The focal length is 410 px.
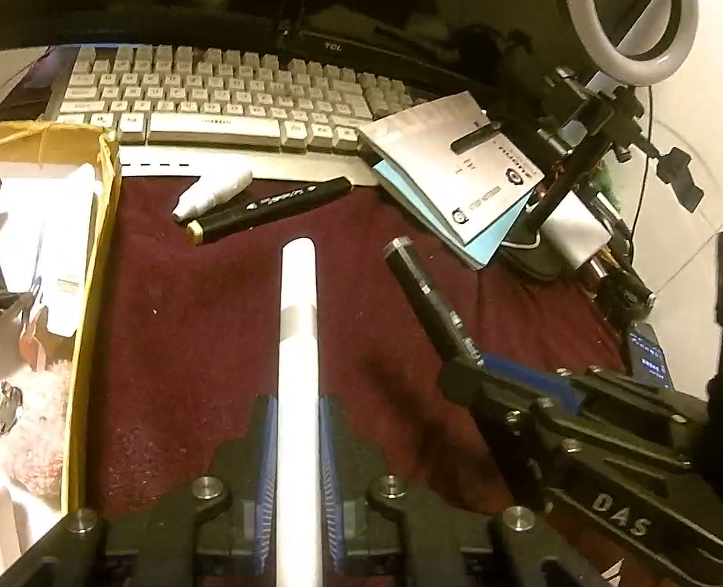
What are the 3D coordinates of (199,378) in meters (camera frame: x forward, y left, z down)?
(0.194, 0.081, 0.044)

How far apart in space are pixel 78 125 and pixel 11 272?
0.363ft

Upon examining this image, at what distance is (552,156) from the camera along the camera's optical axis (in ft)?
1.438

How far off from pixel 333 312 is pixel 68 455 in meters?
0.174

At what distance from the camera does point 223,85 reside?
31.3 centimetres

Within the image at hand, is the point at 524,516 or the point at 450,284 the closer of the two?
the point at 524,516

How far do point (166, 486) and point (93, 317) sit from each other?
0.292ft

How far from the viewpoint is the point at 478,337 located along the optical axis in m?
0.292

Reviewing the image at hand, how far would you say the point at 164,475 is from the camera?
0.157 metres

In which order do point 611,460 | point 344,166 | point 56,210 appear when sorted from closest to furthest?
point 611,460 < point 56,210 < point 344,166

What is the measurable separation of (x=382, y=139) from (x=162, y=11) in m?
0.235

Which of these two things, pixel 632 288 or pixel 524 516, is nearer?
pixel 524 516

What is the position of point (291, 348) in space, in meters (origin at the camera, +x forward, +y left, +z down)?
(0.127, 0.022, 0.017)

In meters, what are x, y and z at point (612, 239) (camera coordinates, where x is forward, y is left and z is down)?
(0.421, -0.300, -0.064)

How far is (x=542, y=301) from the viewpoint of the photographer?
0.354 meters

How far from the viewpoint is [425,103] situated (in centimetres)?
39.9

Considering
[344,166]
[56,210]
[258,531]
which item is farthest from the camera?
[344,166]

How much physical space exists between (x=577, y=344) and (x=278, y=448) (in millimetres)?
322

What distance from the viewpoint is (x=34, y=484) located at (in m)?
0.106

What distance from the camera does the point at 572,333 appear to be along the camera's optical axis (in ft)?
1.137

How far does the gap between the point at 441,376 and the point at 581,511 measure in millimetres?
90

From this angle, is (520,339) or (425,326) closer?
(425,326)

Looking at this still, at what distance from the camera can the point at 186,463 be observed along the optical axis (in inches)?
6.53
